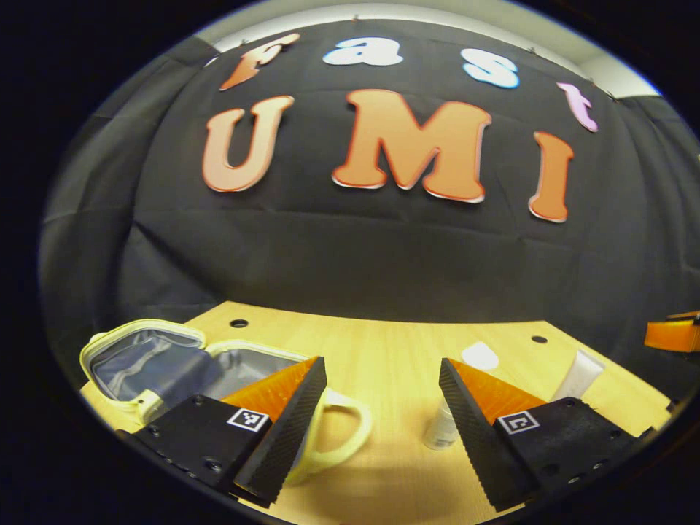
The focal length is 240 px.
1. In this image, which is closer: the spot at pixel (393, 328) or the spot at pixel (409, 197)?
the spot at pixel (409, 197)
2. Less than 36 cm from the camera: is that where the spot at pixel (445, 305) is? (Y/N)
N
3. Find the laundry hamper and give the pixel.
I don't see any laundry hamper in this image.
